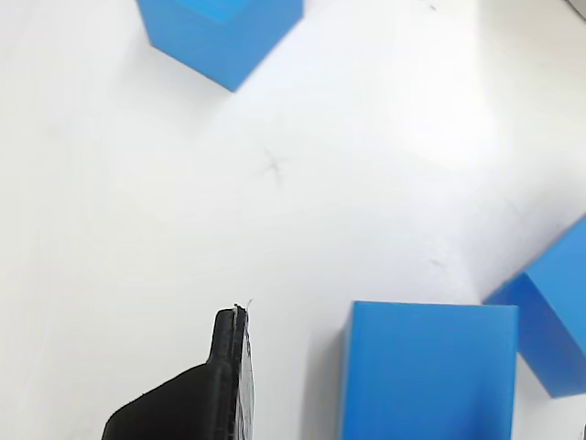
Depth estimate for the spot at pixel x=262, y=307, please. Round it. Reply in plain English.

Relative to the camera, the spot at pixel x=262, y=307 sits at a depth of 0.22 metres.

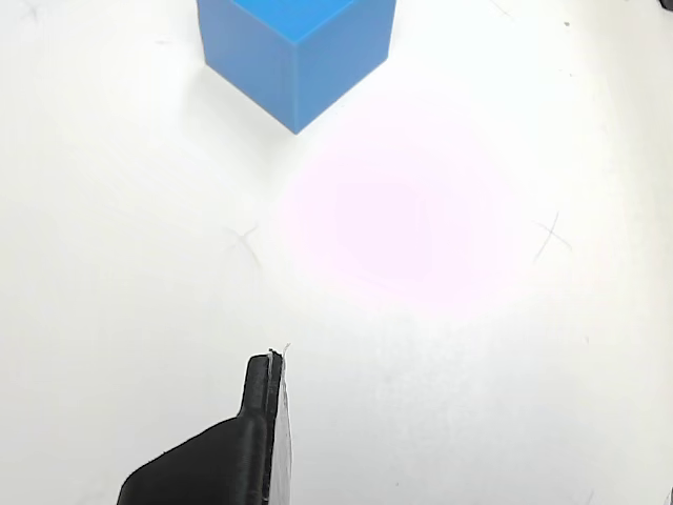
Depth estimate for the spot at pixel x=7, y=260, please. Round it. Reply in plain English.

Relative to the camera, the spot at pixel x=7, y=260 sits at a depth of 0.23 metres.

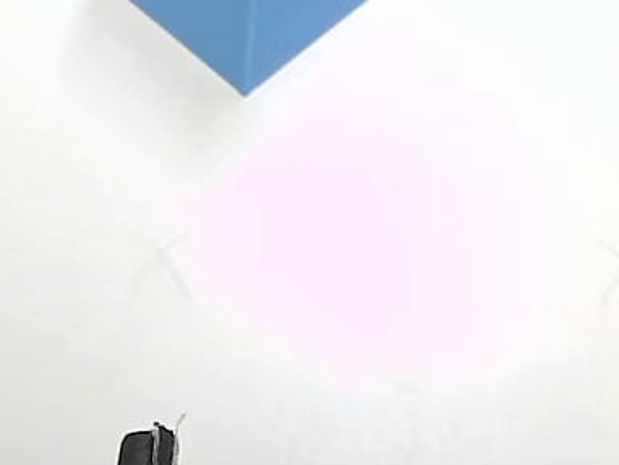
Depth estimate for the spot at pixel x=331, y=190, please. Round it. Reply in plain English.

Relative to the camera, the spot at pixel x=331, y=190 sits at a depth of 0.25 metres.

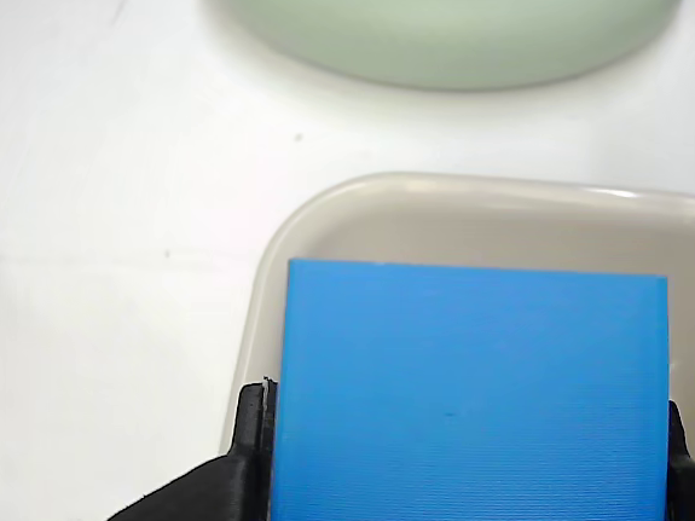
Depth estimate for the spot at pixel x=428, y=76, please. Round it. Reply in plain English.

Relative to the camera, the spot at pixel x=428, y=76 sits at a depth of 0.44 metres.

